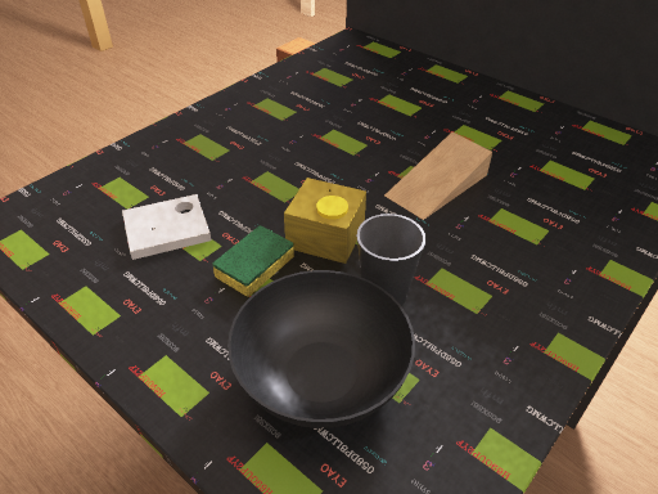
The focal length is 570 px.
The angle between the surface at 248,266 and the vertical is 90°.
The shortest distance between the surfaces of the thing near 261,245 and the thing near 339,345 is 58 mm.
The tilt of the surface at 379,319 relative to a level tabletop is 57°.
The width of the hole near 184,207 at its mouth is 27 mm.
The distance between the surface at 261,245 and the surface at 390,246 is 173 mm.
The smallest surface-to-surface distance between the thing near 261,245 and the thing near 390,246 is 105 mm.
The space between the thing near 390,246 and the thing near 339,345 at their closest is 9 mm.
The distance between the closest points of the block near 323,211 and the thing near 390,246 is 38 mm.
